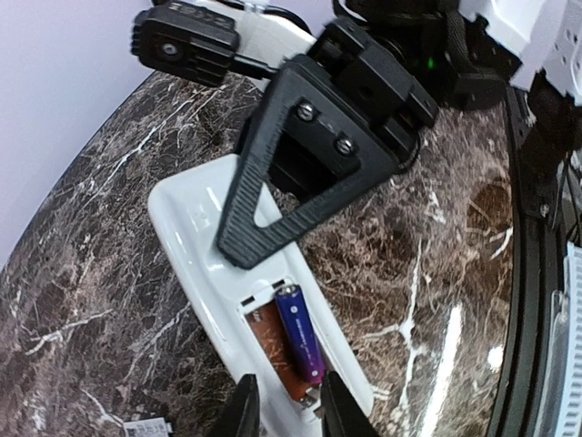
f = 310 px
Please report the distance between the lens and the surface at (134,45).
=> 12.7 cm
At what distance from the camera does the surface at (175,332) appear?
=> 30.2 cm
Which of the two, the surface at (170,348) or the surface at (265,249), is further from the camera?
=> the surface at (170,348)
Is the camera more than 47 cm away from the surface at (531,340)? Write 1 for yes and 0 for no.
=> 0
